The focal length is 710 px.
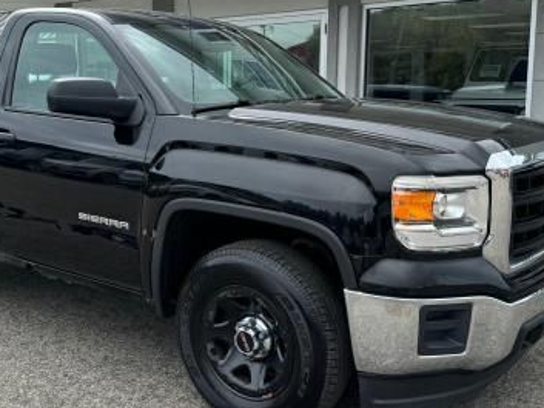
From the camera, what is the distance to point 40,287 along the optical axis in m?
5.27

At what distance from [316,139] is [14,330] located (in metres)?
2.55

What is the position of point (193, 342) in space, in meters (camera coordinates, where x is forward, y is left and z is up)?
(3.35, 0.37, -0.65)

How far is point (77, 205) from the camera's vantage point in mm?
3633

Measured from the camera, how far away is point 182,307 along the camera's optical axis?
11.0 ft

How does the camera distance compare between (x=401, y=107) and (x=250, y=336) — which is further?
(x=401, y=107)

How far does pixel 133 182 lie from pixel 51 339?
144cm

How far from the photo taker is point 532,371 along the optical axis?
4.00 metres

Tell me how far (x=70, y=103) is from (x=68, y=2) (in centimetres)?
989

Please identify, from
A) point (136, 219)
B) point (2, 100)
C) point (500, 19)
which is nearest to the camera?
point (136, 219)

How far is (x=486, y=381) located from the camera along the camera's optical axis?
2.97 meters

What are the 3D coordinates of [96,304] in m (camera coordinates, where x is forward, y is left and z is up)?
(4.91, 1.23, -0.70)

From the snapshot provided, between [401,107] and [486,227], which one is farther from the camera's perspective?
[401,107]

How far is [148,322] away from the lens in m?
4.60

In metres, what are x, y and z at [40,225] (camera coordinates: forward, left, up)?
(3.82, 1.28, -0.12)

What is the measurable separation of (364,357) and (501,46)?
20.2 ft

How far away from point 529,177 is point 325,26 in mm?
6569

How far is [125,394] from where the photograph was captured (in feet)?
11.8

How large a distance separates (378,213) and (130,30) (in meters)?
1.78

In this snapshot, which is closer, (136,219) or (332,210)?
(332,210)

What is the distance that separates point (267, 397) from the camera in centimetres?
316

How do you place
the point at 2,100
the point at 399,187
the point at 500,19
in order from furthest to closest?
the point at 500,19, the point at 2,100, the point at 399,187

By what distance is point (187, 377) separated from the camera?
3795 millimetres
